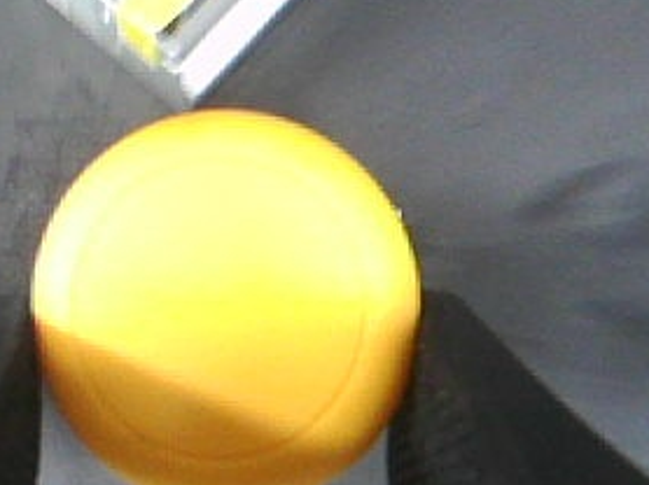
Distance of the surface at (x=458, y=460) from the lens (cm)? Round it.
The camera is 10 cm from the surface at (x=458, y=460).
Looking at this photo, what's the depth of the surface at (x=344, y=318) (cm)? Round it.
Estimated at 11 cm.
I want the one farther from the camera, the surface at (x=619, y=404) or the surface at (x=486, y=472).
It would be the surface at (x=619, y=404).
